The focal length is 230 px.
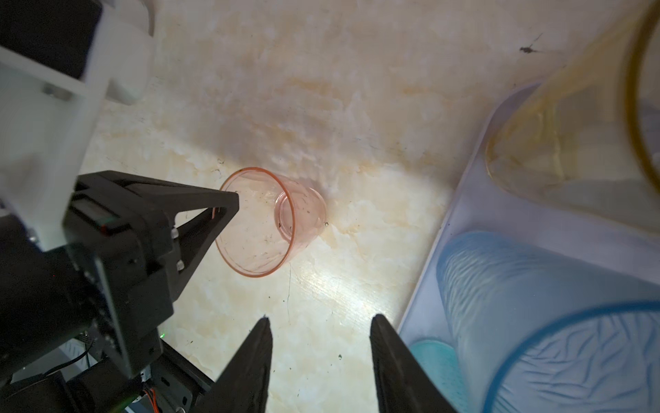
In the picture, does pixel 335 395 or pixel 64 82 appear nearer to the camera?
pixel 64 82

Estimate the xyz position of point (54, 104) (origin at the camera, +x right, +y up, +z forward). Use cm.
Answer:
(-9.9, 3.2, 8.6)

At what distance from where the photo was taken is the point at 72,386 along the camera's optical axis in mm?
229

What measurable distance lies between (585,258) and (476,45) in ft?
0.557

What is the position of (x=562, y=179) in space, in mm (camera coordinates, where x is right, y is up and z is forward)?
(93, 6, 88)

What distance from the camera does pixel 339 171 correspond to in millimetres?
225

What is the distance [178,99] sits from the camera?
284 millimetres

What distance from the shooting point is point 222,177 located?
0.882 ft

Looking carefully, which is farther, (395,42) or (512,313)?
(395,42)

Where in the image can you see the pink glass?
(264, 221)

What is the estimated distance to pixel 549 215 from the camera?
17.2 cm

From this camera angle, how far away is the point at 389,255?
0.697 feet

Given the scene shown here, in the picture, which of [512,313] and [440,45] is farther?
[440,45]

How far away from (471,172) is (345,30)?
164 millimetres

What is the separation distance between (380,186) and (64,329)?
0.678 ft

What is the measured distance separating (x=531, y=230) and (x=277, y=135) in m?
0.232

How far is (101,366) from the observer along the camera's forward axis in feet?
0.864

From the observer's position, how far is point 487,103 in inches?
7.25
